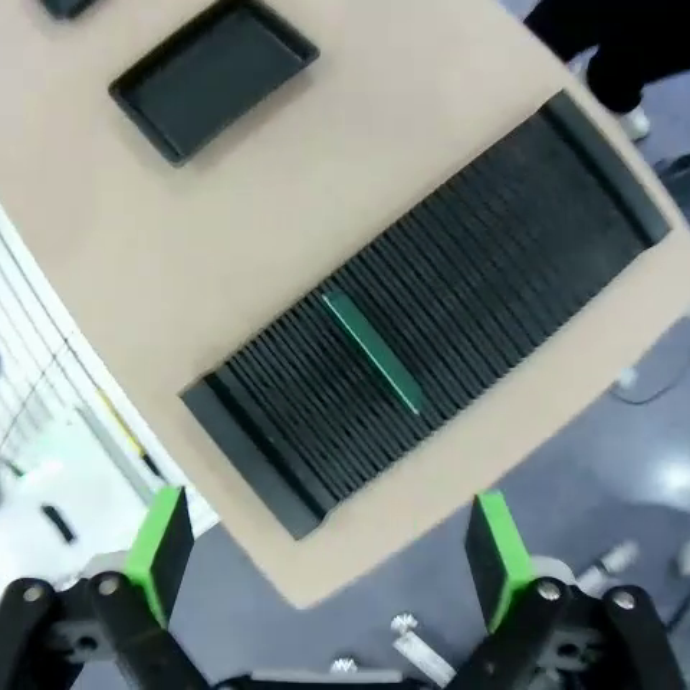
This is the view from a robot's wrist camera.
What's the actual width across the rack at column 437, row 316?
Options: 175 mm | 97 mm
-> 175 mm
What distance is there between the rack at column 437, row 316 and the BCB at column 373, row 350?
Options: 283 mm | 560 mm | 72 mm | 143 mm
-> 72 mm
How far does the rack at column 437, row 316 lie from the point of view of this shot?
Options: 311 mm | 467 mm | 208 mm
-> 467 mm
